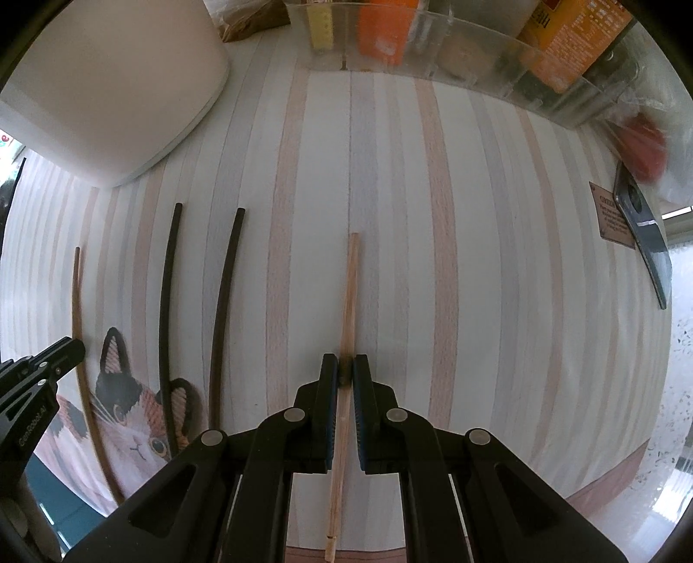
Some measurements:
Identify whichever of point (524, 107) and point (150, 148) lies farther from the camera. point (524, 107)
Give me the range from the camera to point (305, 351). about 5 inches
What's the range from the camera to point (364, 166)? about 6 inches
